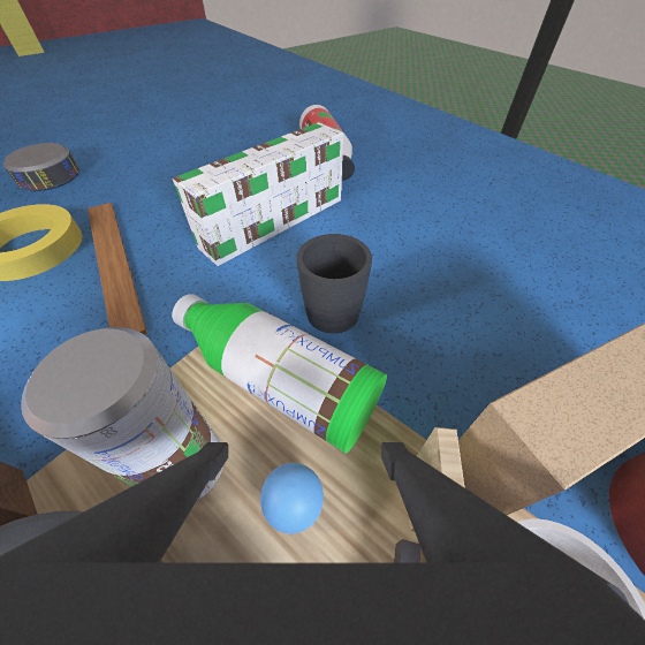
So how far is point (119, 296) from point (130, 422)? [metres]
0.257 meters

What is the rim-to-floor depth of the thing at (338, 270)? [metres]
0.070 meters

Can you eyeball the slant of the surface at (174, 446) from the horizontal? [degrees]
90 deg

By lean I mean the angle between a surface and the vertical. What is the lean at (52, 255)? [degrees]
0 deg

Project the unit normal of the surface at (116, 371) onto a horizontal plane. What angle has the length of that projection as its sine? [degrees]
0 deg

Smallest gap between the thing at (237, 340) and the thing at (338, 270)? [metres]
0.031 meters

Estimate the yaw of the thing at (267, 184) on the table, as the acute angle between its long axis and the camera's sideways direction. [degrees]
43 deg

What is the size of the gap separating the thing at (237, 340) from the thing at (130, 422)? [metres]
0.035 meters

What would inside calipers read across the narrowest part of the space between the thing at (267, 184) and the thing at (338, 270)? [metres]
0.108 meters

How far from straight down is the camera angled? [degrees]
39 deg

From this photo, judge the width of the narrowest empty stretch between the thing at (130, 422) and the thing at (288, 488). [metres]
0.035 meters

